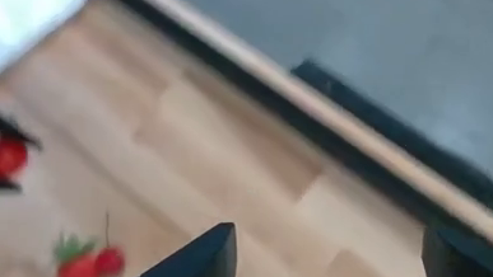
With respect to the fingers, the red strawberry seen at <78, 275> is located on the left.
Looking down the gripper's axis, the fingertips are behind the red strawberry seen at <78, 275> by 174 millimetres.
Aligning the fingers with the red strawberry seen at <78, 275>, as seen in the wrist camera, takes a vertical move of 134 millimetres down.
